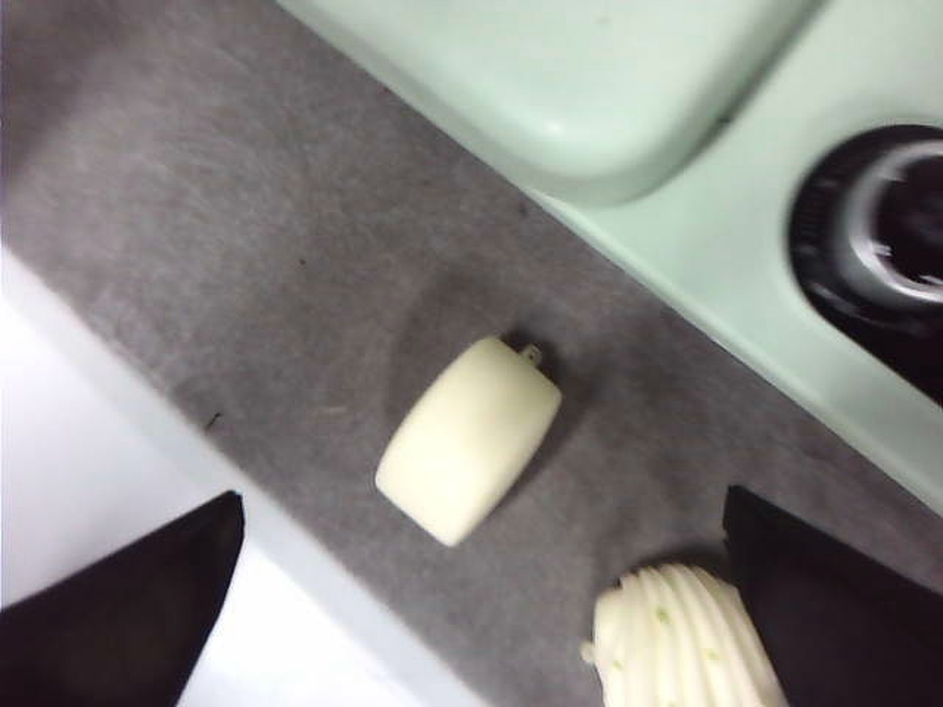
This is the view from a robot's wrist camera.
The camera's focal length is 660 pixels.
If someone behind the camera can't find the smooth oblong bun near column 467, row 436, should I say check to the left or right of the ridged speckled bun near column 681, row 639?
a. right
b. left
b
If a tool sweeps the ridged speckled bun near column 681, row 639 leftward in the camera image, does the ridged speckled bun near column 681, row 639 get closer to the smooth oblong bun near column 467, row 436?
a. yes
b. no
a
